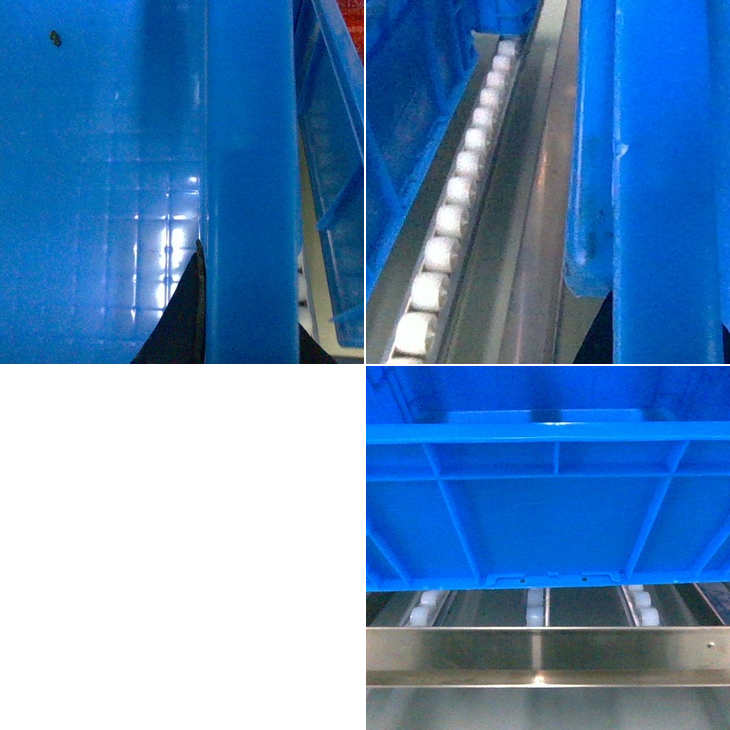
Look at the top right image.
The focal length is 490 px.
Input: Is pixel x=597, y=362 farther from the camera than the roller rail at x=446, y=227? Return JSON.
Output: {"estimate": false}
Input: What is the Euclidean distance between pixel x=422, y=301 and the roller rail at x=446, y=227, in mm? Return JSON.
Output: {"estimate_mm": 73}
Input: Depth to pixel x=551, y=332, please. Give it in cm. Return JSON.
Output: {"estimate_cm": 33.6}
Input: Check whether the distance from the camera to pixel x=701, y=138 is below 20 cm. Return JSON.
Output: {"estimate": true}
